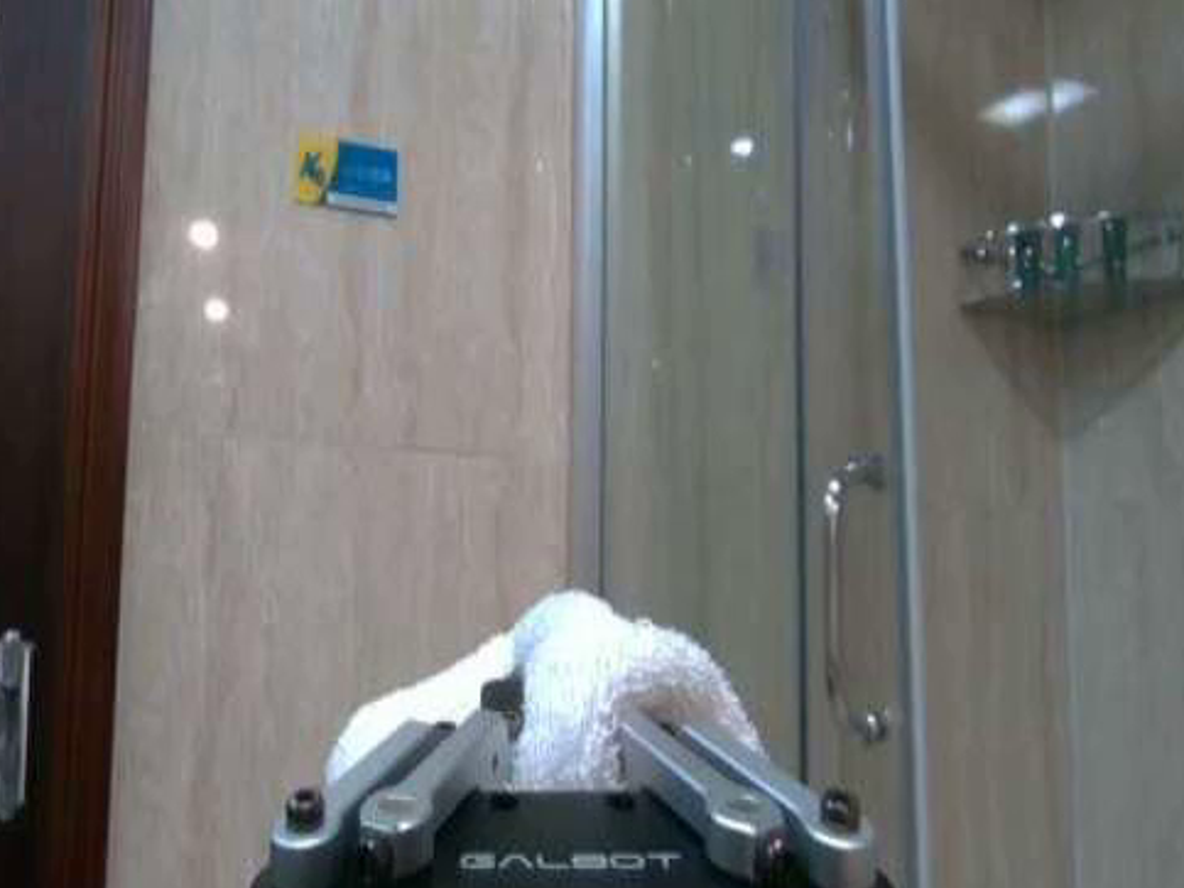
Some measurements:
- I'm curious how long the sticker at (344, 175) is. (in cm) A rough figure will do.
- approx. 11 cm
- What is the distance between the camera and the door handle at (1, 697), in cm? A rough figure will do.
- approx. 85 cm
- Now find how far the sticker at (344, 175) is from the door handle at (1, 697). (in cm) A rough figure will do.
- approx. 57 cm
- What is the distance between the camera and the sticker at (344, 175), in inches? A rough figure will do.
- approx. 36 in
